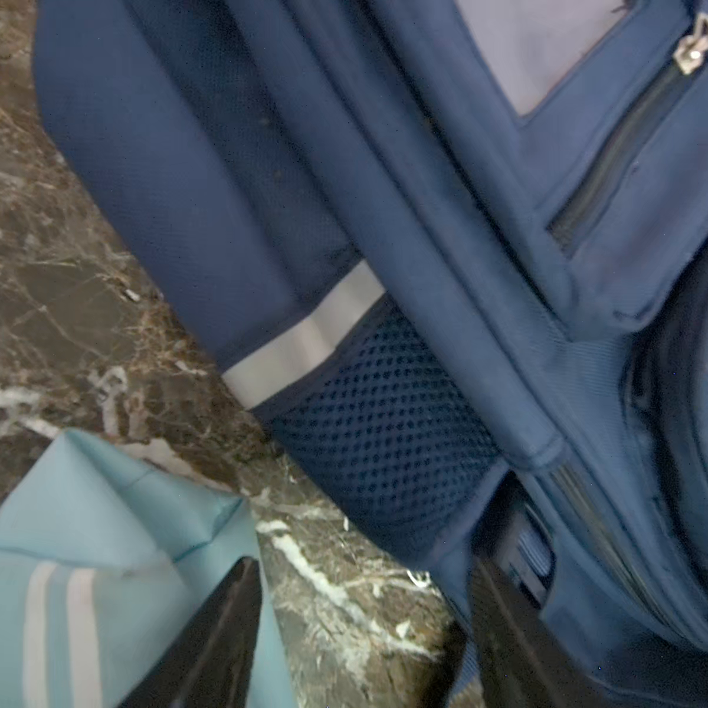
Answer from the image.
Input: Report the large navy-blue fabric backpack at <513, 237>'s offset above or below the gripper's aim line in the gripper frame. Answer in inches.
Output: 2.7in up
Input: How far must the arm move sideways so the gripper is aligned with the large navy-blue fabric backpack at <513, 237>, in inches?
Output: 1.4in to the right
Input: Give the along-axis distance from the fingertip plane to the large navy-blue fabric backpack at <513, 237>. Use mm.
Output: 33mm
